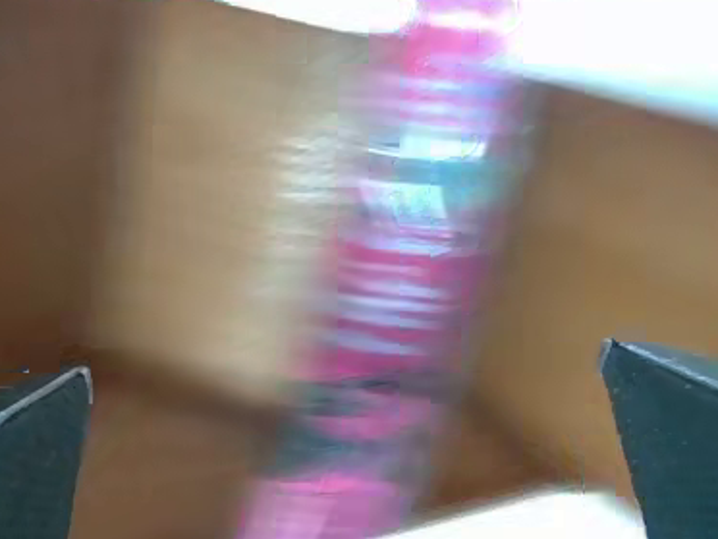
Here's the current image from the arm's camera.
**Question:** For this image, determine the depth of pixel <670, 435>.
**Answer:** 0.091 meters

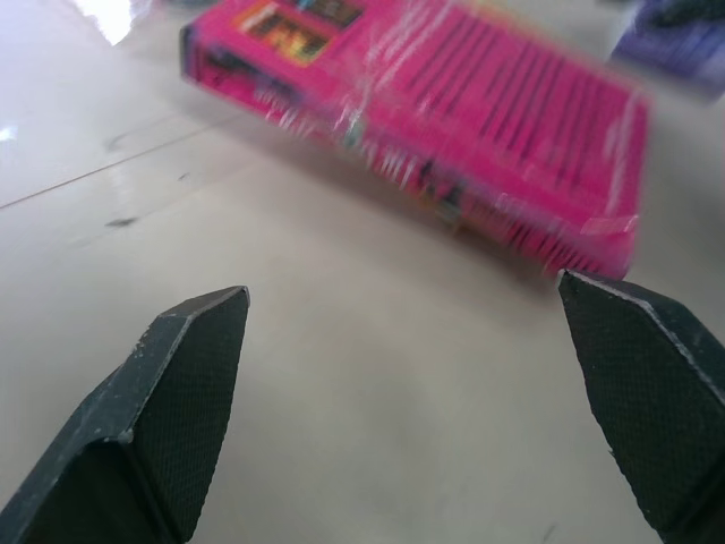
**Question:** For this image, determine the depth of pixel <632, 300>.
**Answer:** 0.073 meters

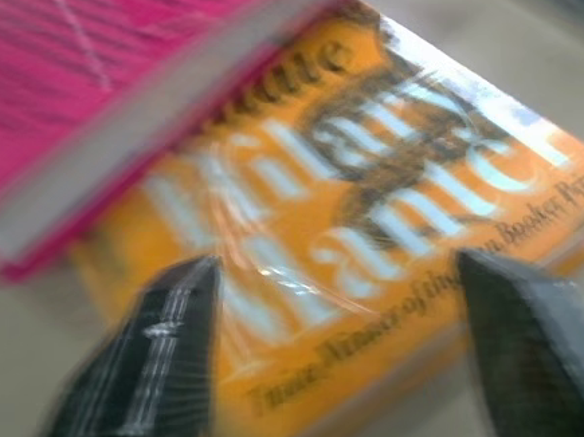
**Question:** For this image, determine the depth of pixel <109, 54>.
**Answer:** 0.149 meters

